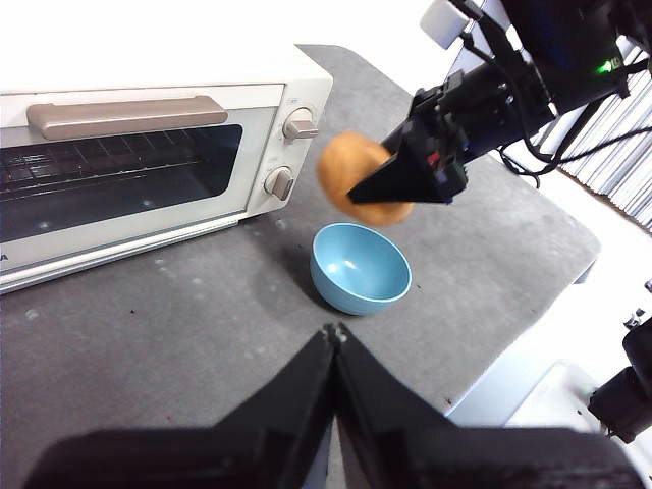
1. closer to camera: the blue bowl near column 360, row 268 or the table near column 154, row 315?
table
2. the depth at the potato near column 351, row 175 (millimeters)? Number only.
433
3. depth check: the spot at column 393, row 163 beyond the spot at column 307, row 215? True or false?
false
